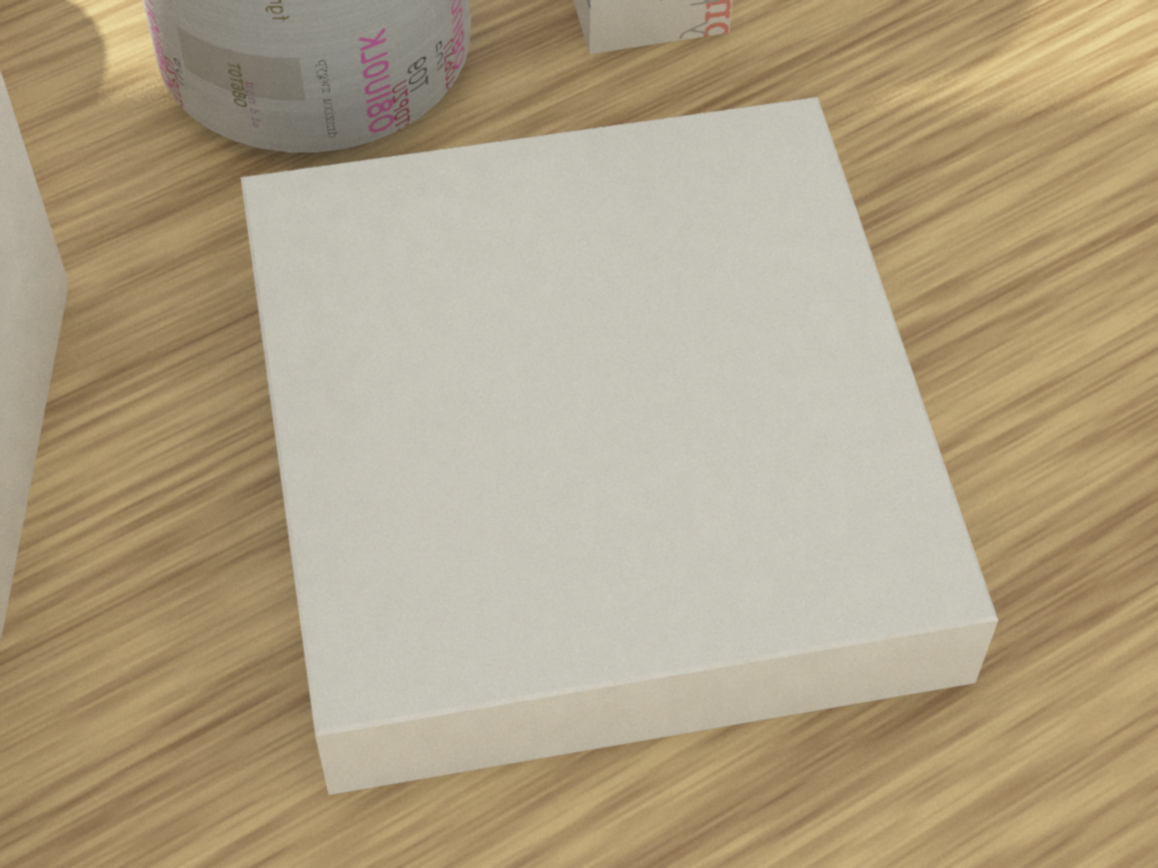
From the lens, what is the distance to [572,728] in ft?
1.32

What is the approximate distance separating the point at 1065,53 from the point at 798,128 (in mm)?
93

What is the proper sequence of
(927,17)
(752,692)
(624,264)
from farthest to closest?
(927,17) > (624,264) > (752,692)

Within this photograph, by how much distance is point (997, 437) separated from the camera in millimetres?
454

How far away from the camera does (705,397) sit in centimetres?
42.5

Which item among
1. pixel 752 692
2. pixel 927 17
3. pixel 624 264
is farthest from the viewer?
pixel 927 17

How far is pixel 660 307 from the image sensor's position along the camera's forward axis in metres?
0.44

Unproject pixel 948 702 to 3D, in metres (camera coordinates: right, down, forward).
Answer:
(0.075, 0.054, 0.418)

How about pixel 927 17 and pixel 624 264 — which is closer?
pixel 624 264

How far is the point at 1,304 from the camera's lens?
42.0 cm

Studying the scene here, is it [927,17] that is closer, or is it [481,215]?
[481,215]

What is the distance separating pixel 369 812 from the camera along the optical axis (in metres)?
0.40

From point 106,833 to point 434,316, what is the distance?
0.407 feet

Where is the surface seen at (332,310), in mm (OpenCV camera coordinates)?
(-52, -26, 436)

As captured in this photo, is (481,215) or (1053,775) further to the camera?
(481,215)

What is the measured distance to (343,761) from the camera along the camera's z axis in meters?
0.39

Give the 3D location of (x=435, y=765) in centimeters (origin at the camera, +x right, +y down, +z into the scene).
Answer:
(-2.8, 6.4, 40.3)

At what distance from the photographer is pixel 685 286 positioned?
0.44 m

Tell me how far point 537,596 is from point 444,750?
3.5 centimetres

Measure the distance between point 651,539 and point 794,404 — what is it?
44 mm

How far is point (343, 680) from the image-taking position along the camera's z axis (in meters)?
0.39

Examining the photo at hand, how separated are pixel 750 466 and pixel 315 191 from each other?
117mm

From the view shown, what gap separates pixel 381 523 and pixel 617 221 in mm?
90
